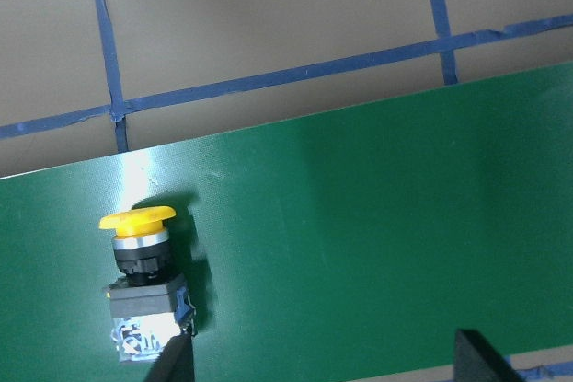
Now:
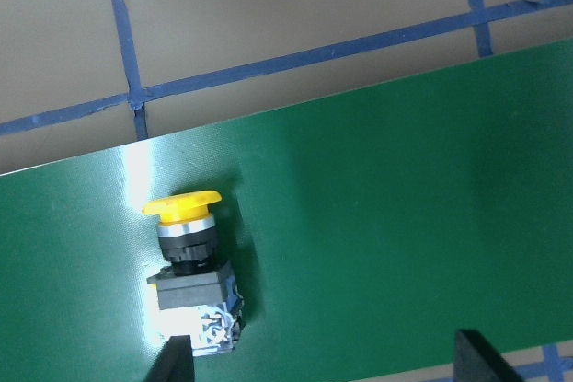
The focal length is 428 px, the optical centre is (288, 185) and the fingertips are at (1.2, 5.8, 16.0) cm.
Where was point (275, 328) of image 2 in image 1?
[225, 336]
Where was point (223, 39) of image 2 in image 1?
[203, 56]
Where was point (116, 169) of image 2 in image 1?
[83, 182]
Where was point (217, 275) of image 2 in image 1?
[167, 287]
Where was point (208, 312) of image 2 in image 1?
[156, 321]
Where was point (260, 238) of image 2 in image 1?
[214, 253]
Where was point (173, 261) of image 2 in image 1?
[126, 273]
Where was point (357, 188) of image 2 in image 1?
[309, 207]
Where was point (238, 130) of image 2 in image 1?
[201, 149]
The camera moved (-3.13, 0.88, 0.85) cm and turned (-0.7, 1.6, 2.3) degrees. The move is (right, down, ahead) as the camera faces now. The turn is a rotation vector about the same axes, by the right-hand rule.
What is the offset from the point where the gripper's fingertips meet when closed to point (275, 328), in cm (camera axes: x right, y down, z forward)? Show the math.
In image 1: (225, 336)
Lens distortion: small
Without the rotation = (225, 336) rotated by (0.7, -1.6, -2.3) degrees = (219, 333)
Shift in x = 219 − 275 = -56 px
Pixels from centre = 219 − 288 = -69 px
Depth = (focal length × move right − pixels from centre × move ahead) ÷ shift = (428 × (-3.13) − (-69) × 0.85) ÷ (-56) = (-1339.64 − (-58.65)) ÷ (-56) = -1280.99 ÷ (-56) = 22.9 cm
Right of the camera = (x − centre x) × depth ÷ focal length = (275 − 288) × 22.9 ÷ 428 = -0.7 cm
Down from the camera = (y − centre y) × depth ÷ focal length = (328 − 185) × 22.9 ÷ 428 = 7.7 cm
Offset = (right, down, depth) − fingertips = (-0.7, 7.7, 22.9) − (1.2, 5.8, 16.0) = (-1.9, 1.9, 6.9) cm
Between the fingers? no
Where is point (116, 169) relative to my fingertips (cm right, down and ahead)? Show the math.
In image 1: (83, 182)
Lens distortion: small
Without the rotation = (83, 182) rotated by (0.7, -1.6, -2.3) degrees = (68, 185)
Shift in x = 68 − 116 = -48 px
Pixels from centre = 68 − 288 = -220 px
Depth = (focal length × move right − pixels from centre × move ahead) ÷ shift = (428 × (-3.13) − (-220) × 0.85) ÷ (-48) = (-1339.64 − (-187)) ÷ (-48) = -1152.64 ÷ (-48) = 24.0 cm
Right of the camera = (x − centre x) × depth ÷ focal length = (116 − 288) × 24.0 ÷ 428 = -9.6 cm
Down from the camera = (y − centre y) × depth ÷ focal length = (169 − 185) × 24.0 ÷ 428 = -0.9 cm
Offset = (right, down, depth) − fingertips = (-9.6, -0.9, 24.0) − (1.2, 5.8, 16.0) = (-10.8, -6.7, 8.0) cm
Between the fingers? no
